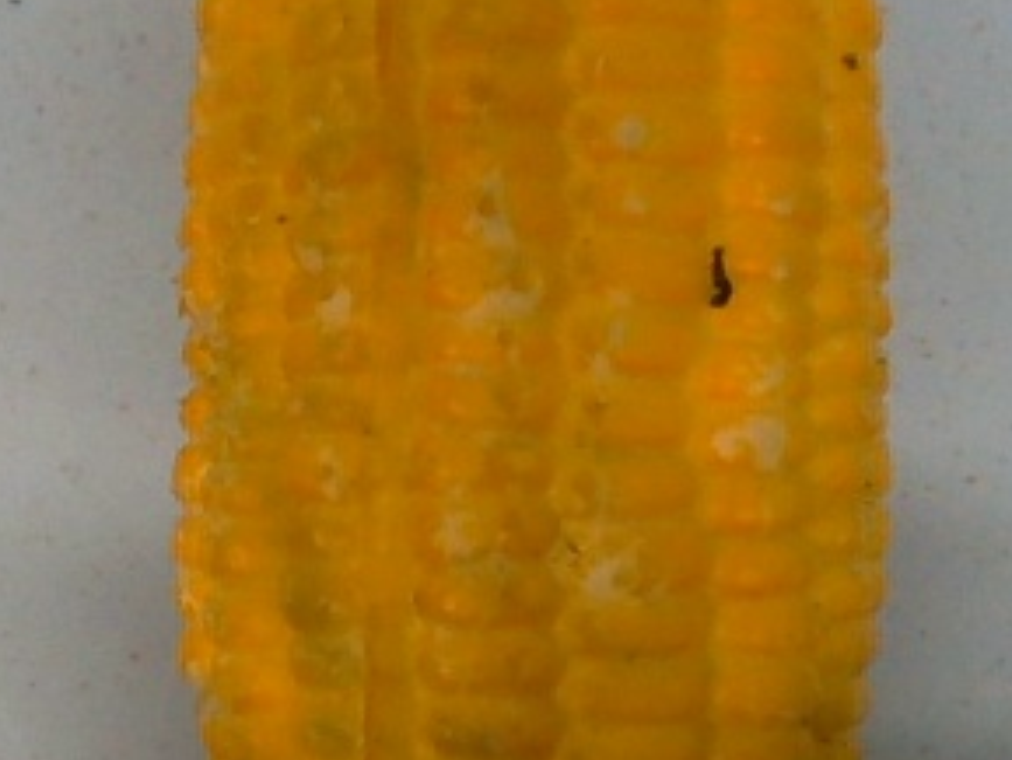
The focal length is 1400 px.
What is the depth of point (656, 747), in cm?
8.0
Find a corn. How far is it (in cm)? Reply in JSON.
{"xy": [530, 474], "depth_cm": 7.7}
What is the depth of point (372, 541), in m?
0.080
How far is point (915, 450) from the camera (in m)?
0.127
